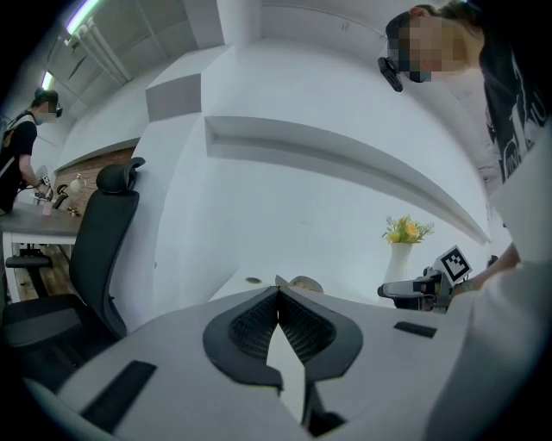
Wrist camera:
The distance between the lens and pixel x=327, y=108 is 0.550 metres.
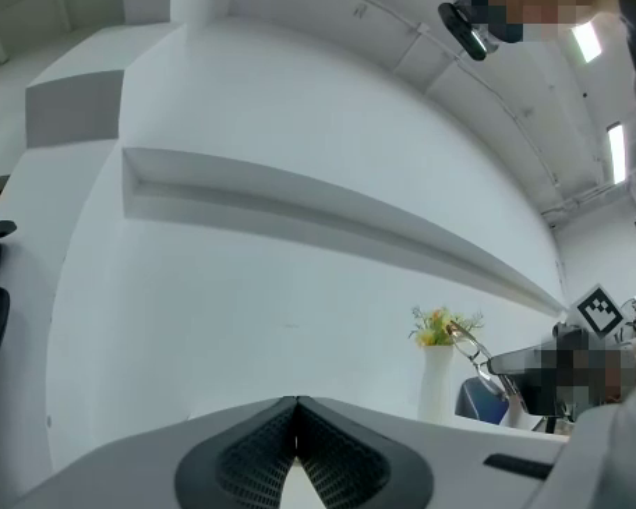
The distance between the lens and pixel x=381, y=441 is 0.056 metres.
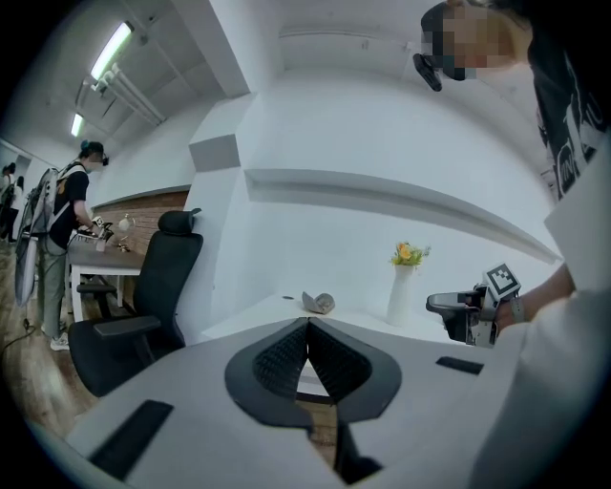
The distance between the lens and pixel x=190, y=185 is 0.940 metres.
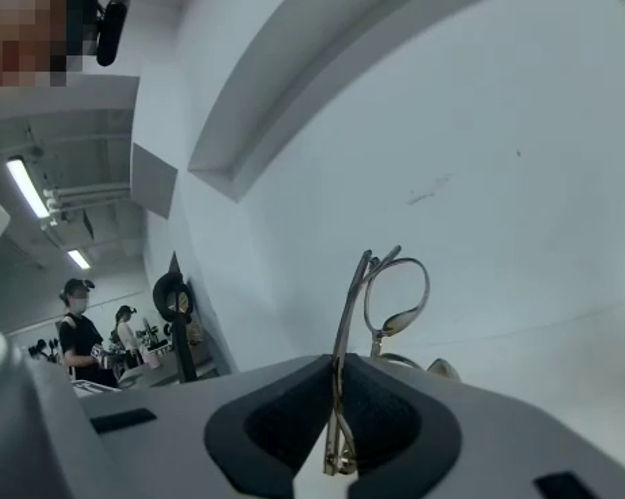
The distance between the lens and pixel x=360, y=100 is 0.365 metres.
